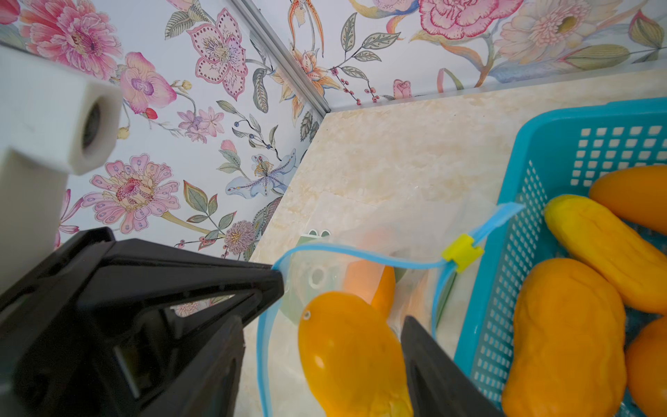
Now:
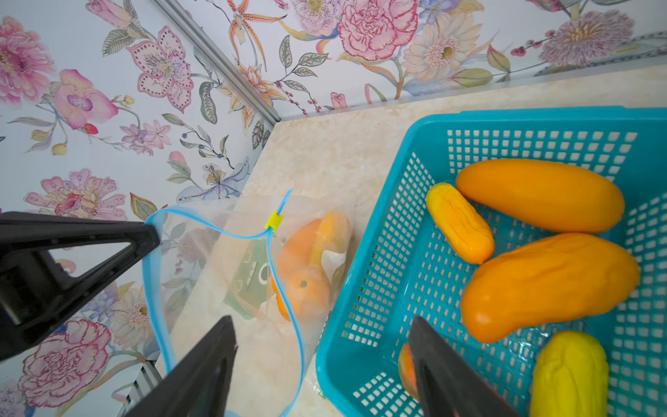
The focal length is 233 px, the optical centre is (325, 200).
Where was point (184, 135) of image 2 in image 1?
[236, 123]
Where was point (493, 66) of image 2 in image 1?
[634, 40]
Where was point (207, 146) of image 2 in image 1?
[257, 135]
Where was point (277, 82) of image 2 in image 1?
[333, 69]
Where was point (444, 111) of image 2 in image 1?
[551, 100]
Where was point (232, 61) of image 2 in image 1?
[287, 46]
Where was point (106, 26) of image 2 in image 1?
[169, 8]
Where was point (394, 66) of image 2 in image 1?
[484, 45]
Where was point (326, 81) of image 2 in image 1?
[391, 66]
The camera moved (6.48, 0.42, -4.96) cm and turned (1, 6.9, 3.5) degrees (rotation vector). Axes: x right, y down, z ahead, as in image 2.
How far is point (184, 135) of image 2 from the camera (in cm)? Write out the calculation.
Match in image 1: (236, 123)
Lens distortion: small
Without the rotation = (236, 123) rotated by (-1, -6.9, -3.5) degrees = (198, 130)
Parallax in x = 198 - 184 = 14 px
Pixels from centre = 198 - 325 = -127 px
Depth = (focal length * move right - pixels from centre * move ahead) / parallax = (233 * 6.48 - (-127) * (-4.96)) / 14 = (1509.84 - 629.92) / 14 = 879.92 / 14 = 62.9 cm
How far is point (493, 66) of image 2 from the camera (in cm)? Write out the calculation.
Match in image 1: (634, 40)
Lens distortion: small, but non-square pixels can throw off triangulation
Depth ~ 41.5 cm
